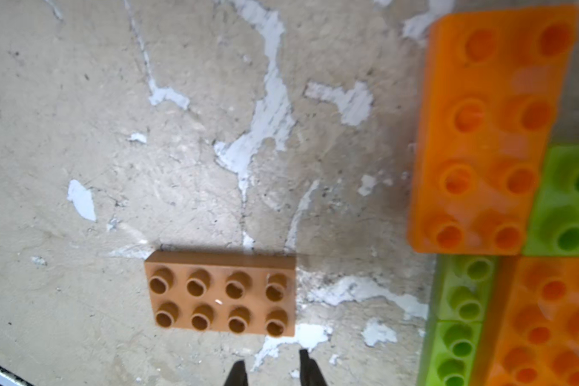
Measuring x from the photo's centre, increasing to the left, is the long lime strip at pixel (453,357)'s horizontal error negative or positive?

Negative

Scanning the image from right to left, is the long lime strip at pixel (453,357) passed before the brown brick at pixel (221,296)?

Yes

